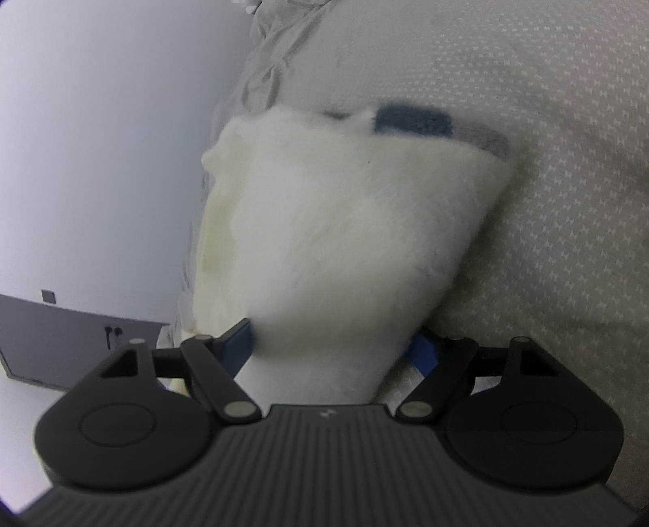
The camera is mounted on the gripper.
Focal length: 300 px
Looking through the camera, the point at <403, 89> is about eighteen centimetres away.
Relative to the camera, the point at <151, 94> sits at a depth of ninety-three centimetres.
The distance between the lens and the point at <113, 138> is ninety-four centimetres.
